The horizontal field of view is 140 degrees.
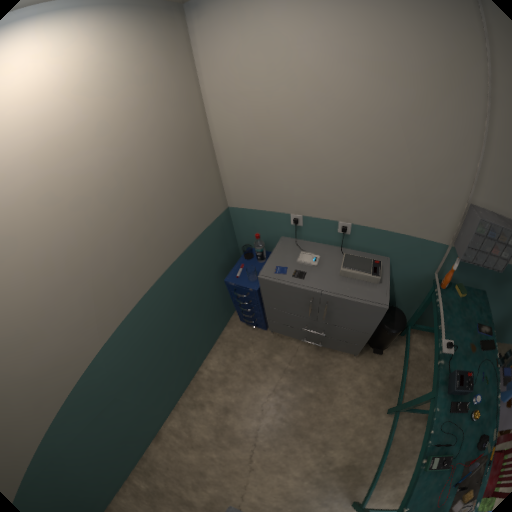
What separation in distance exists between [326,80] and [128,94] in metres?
0.939

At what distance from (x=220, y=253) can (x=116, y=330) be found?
97.2 cm

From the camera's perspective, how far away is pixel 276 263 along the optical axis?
1.345m

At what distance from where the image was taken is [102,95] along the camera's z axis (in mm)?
527

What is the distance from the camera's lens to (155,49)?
61.4 centimetres

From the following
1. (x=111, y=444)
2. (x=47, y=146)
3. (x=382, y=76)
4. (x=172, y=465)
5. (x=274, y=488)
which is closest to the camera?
(x=47, y=146)

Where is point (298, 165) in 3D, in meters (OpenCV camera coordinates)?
(0.248, -0.528, 1.130)

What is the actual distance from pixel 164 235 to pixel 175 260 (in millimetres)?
185

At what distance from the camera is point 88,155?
58.9 centimetres

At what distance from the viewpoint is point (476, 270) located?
2.899ft

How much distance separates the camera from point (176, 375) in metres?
1.362

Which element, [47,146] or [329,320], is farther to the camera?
[329,320]

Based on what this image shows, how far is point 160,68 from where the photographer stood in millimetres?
702

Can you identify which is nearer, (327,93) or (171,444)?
(327,93)

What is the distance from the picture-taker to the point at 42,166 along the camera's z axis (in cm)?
42.3

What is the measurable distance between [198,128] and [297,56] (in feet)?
2.379

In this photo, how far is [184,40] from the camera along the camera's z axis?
718mm

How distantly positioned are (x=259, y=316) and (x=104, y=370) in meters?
1.238

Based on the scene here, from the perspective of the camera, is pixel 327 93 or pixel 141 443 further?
pixel 141 443

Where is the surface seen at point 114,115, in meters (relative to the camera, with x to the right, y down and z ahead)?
(-0.619, -0.614, 0.622)

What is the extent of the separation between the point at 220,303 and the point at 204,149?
124.1cm

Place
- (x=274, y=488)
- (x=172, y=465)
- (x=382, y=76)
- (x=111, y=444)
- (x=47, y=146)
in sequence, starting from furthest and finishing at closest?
(x=172, y=465) > (x=274, y=488) > (x=111, y=444) > (x=382, y=76) > (x=47, y=146)

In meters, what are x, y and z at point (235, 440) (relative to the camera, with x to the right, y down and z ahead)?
(-0.154, 1.385, 1.139)
